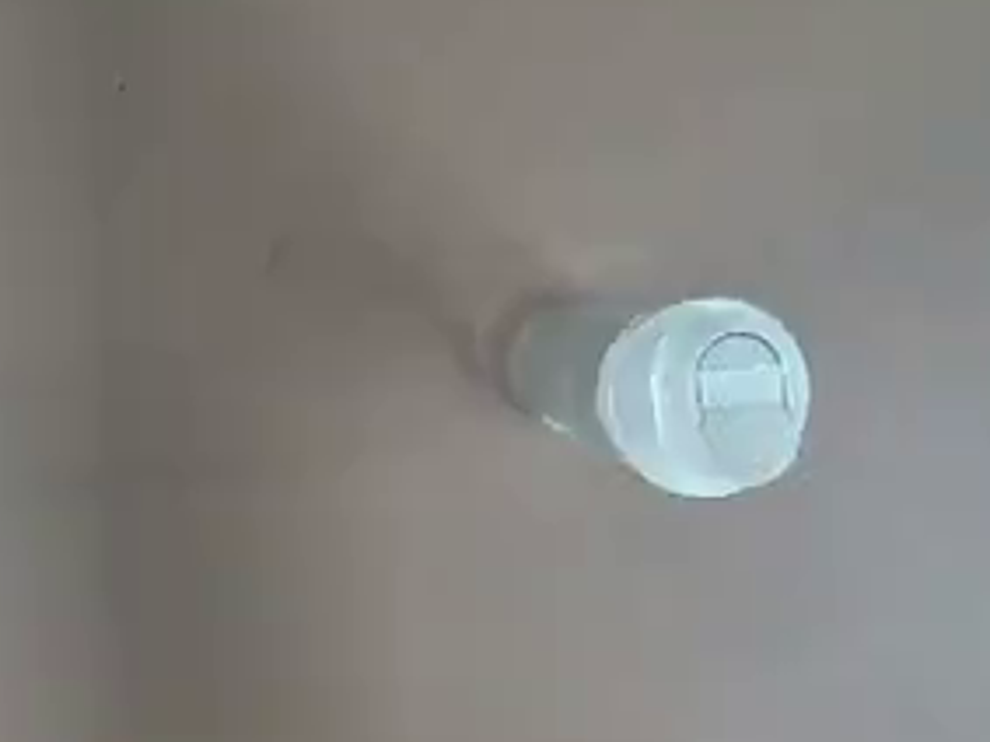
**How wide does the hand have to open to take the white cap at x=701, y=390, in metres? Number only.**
0.065

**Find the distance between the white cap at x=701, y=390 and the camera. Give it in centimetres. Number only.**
38.3

